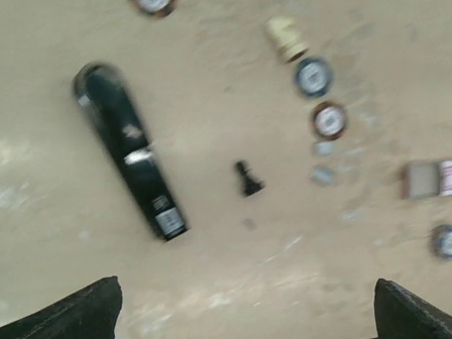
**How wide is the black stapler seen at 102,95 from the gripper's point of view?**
My estimate is 3.0 centimetres.

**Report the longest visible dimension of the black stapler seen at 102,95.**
Approximately 14.2 centimetres.

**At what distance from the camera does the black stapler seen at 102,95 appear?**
The depth is 29.4 centimetres.

